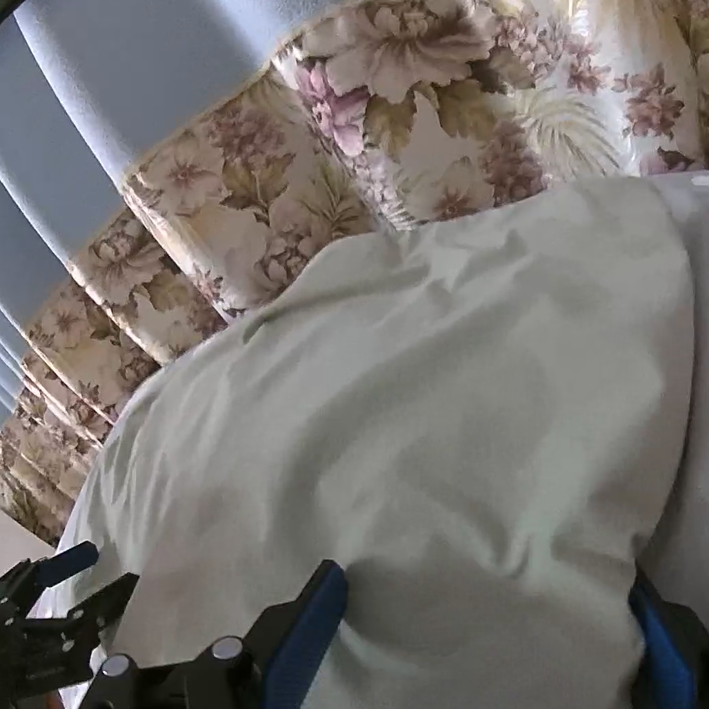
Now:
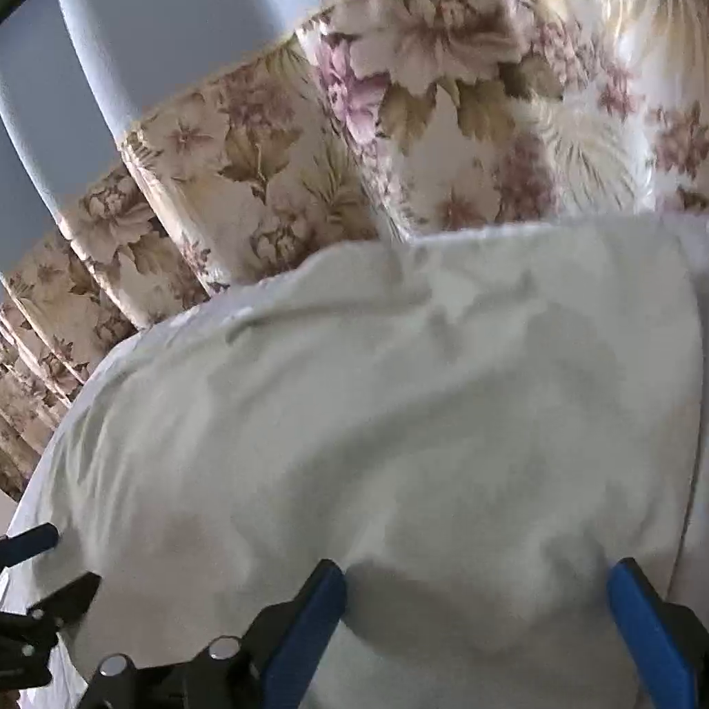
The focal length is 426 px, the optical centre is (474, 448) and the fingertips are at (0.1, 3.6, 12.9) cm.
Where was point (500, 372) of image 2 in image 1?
[495, 327]
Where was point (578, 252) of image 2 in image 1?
[558, 208]
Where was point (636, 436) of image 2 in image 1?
[630, 359]
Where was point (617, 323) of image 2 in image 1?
[602, 263]
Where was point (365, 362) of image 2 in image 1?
[370, 333]
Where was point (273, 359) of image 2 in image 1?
[286, 345]
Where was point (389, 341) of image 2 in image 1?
[392, 312]
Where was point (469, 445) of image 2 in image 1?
[468, 400]
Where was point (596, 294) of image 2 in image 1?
[580, 241]
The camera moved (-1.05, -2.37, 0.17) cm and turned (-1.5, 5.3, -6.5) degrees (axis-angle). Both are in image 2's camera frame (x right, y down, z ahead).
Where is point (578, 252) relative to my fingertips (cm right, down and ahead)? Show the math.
Same point in image 1: (558, 208)
Lens distortion: too large to triangulate
Depth by eye ≈ 17.6 cm
Right of the camera ≈ 4.7 cm
Down from the camera ≈ -9.0 cm
From the fingertips = (right, down, depth) − fingertips = (4.7, -9.0, 17.6) − (0.1, 3.6, 12.9) = (4.6, -12.6, 4.7) cm
Between the fingers? no
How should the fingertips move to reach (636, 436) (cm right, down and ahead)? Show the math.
Same point in image 1: (630, 359)
Lens distortion: small
Corrected for the turn = (630, 359) rotated by (1.5, -5.3, 6.5) degrees = (597, 366)
Disparity in y = 366 − 436 = -70 px
Pixels from centre = 366 − 448 = -82 px
Depth = (focal length × move down − pixels from centre × move ahead) / disparity = (426 × (-2.37) − (-82) × 0.17) / (-70) = (-1009.62 − (-13.94)) / (-70) = -995.68 / (-70) = 14.2 cm
Right of the camera ≈ 5.7 cm
Down from the camera ≈ -0.4 cm
From the fingertips = (right, down, depth) − fingertips = (5.7, -0.4, 14.2) − (0.1, 3.6, 12.9) = (5.6, -4.0, 1.3) cm
Between the fingers? no
